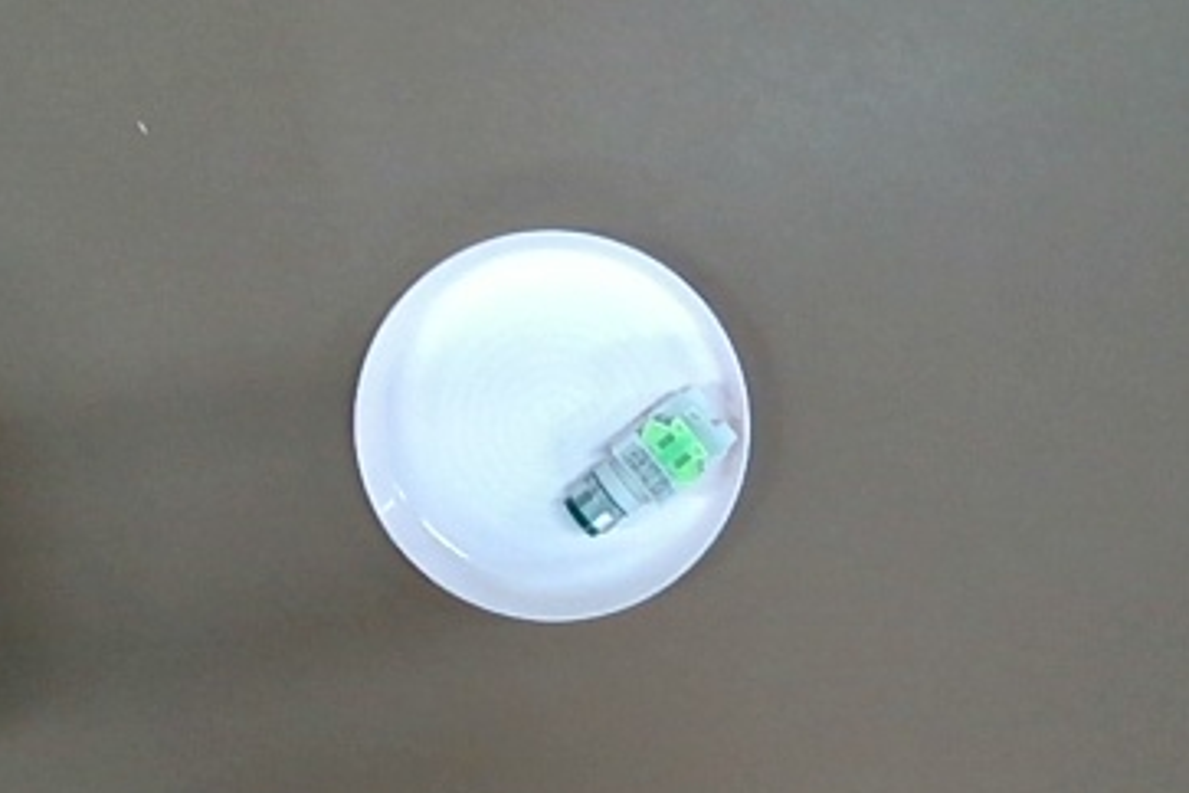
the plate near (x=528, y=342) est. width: 7.3 in
